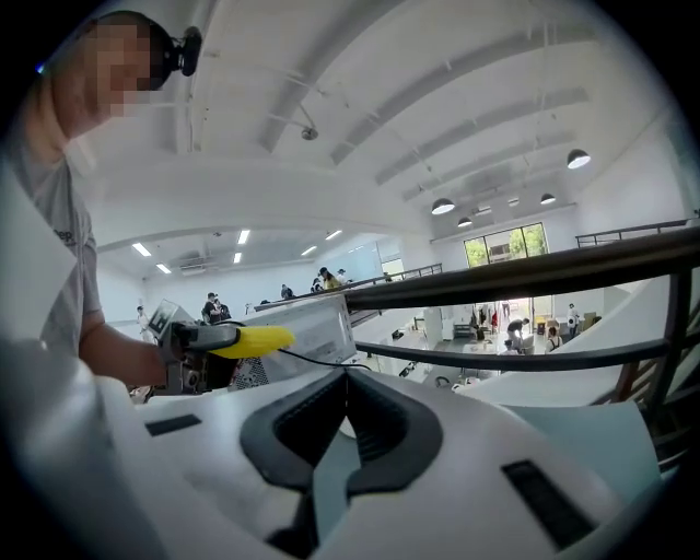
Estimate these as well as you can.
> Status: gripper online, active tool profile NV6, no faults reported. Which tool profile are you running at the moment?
Tool profile NV6
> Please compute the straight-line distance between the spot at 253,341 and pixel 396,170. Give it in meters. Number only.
4.63
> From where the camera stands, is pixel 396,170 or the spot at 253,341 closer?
spot at 253,341
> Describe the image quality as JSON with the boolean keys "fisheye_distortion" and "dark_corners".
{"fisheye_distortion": true, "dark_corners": true}
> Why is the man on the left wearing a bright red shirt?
His shirt isn't red; it's grey.
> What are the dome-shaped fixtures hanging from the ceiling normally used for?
They are lamps, used to light the room below.
